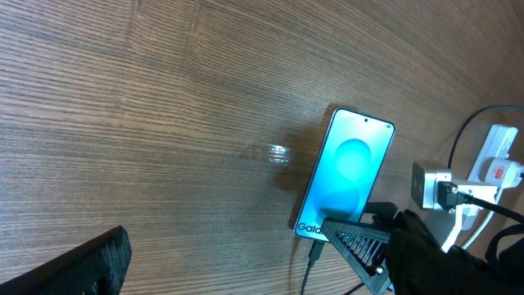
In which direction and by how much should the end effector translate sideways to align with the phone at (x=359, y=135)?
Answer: 0.101 m right
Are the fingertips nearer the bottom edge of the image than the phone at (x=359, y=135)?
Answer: yes
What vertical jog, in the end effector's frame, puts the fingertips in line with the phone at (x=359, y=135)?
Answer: 0.038 m down
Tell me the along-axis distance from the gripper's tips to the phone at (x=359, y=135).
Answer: roughly 0.184 m
